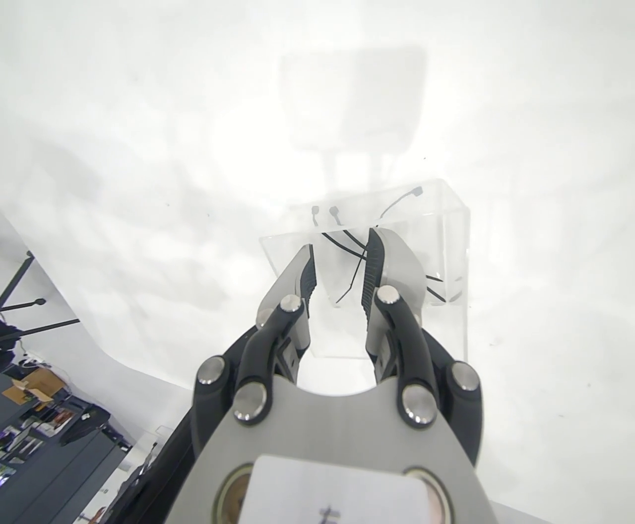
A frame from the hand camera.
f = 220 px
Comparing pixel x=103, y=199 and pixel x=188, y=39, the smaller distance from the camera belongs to pixel x=188, y=39.
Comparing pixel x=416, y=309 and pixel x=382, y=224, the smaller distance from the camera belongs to pixel x=416, y=309.
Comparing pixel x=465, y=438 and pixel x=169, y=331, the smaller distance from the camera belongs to pixel x=465, y=438.
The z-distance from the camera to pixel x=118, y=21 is 12 cm.
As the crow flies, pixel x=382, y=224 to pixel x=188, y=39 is 14 cm.
